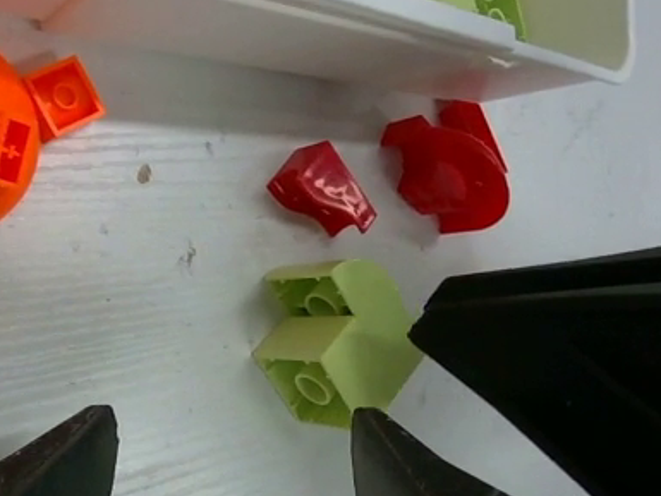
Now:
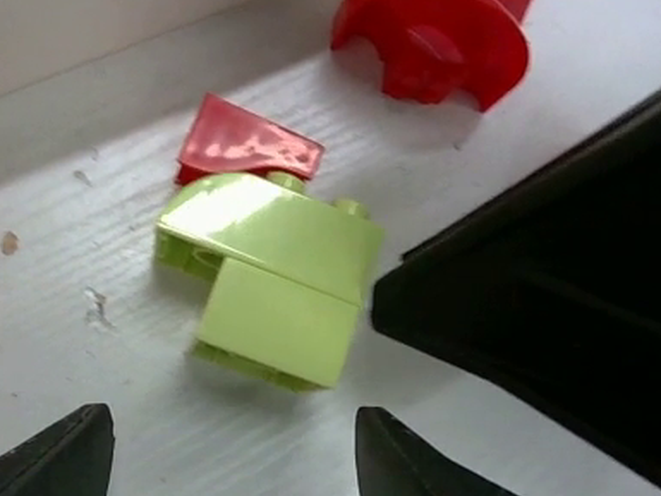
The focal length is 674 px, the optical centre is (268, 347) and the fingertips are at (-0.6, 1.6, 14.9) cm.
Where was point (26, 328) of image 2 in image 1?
[132, 248]
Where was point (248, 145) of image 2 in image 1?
[339, 190]
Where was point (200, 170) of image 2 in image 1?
[306, 191]
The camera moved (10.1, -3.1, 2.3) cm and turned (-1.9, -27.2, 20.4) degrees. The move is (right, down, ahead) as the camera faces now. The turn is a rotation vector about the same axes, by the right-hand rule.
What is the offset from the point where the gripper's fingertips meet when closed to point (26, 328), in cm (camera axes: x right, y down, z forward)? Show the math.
Same point in image 1: (132, 248)
Lens distortion: small
Without the rotation = (132, 248) rotated by (1.9, 27.2, -20.4) degrees = (421, 221)
Shift in x = 421 − 26 = 395 px
Pixels from centre = 421 − 268 = 153 px
Depth = (focal length × move right − pixels from centre × move ahead) ÷ shift = (674 × 10.1 − 153 × 2.3) ÷ 395 = (6807.4 − 351.9) ÷ 395 = 6455.5 ÷ 395 = 16.3 cm
Right of the camera = (x − centre x) × depth ÷ focal length = (26 − 268) × 16.3 ÷ 674 = -5.9 cm
Down from the camera = (y − centre y) × depth ÷ focal length = (328 − 347) × 16.3 ÷ 674 = -0.5 cm
From the fingertips = (right, down, depth) − fingertips = (-5.9, -0.5, 16.3) − (-0.6, 1.6, 14.9) = (-5.3, -2.1, 1.4) cm
Would the fingertips close on that exact spot? no
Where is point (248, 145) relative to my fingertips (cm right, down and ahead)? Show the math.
Same point in image 1: (339, 190)
Lens distortion: small
Without the rotation = (339, 190) rotated by (1.9, 27.2, -20.4) degrees = (622, 58)
Shift in x = 622 − 248 = 374 px
Pixels from centre = 622 − 268 = 354 px
Depth = (focal length × move right − pixels from centre × move ahead) ÷ shift = (674 × 10.1 − 354 × 2.3) ÷ 374 = (6807.4 − 814.2) ÷ 374 = 5993.2 ÷ 374 = 16.0 cm
Right of the camera = (x − centre x) × depth ÷ focal length = (248 − 268) × 16.0 ÷ 674 = -0.5 cm
Down from the camera = (y − centre y) × depth ÷ focal length = (145 − 347) × 16.0 ÷ 674 = -4.8 cm
From the fingertips = (right, down, depth) − fingertips = (-0.5, -4.8, 16.0) − (-0.6, 1.6, 14.9) = (0.1, -6.4, 1.1) cm
Would the fingertips close on that exact spot? no
